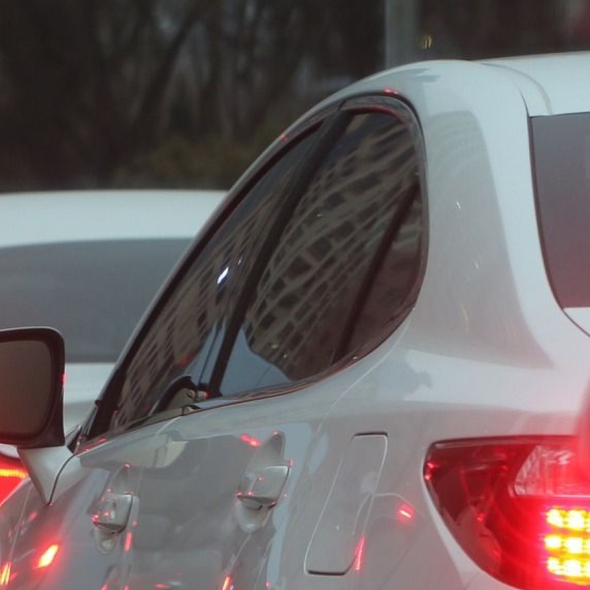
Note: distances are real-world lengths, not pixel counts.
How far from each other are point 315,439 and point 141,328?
2.76m

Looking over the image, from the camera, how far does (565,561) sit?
19.4 ft

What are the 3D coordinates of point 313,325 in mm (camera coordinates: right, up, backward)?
(23, -38, -7710)

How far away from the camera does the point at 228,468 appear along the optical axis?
7.57 meters

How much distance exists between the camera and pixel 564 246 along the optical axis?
6779 mm

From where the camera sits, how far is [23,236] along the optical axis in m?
13.8

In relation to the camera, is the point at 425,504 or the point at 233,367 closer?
the point at 425,504

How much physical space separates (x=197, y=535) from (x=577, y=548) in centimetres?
175

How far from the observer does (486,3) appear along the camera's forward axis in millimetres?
61886

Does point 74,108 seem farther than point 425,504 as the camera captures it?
Yes

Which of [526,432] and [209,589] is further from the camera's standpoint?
[209,589]

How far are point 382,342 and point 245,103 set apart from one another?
5786 centimetres

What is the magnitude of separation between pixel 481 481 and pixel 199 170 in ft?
171

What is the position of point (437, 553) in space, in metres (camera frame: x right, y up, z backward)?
(0.14, -0.25, -6.11)

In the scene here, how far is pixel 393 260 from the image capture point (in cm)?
726

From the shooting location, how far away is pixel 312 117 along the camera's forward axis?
8.63 metres

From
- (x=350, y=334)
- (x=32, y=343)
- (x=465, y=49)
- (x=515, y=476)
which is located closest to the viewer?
(x=515, y=476)

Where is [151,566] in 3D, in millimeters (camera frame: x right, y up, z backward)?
(-185, -351, -8017)

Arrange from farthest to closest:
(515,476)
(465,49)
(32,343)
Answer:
(465,49) > (32,343) > (515,476)

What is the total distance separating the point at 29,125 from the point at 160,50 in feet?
17.8

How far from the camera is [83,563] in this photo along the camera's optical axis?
8.80 meters

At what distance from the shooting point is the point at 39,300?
13.4m

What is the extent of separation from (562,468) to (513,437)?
4.5 inches
